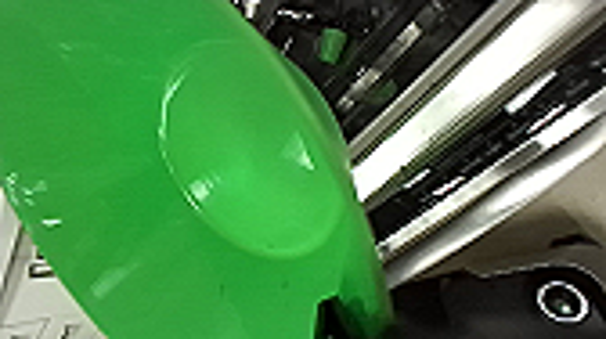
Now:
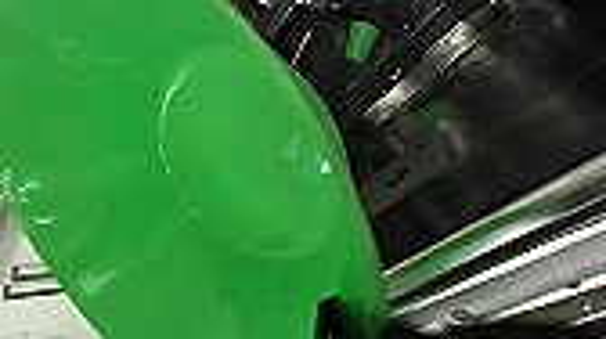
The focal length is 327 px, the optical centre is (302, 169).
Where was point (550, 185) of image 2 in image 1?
[384, 109]
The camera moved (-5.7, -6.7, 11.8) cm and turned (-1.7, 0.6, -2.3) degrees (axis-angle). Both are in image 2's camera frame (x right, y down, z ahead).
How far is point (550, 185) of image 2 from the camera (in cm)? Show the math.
Match in image 1: (384, 109)
Lens distortion: small
With the camera's turn undone = (384, 109) rotated by (1.7, -0.6, 2.3) degrees = (383, 102)
Disparity in x = 383 - 550 = -167 px
Pixels from centre = 383 - 302 = 81 px
Depth = (focal length × move right - pixels from centre × move ahead) / disparity = (327 × (-5.7) - 81 × 11.8) / (-167) = (-1863.9 - 955.8) / (-167) = -2819.7 / (-167) = 16.9 cm
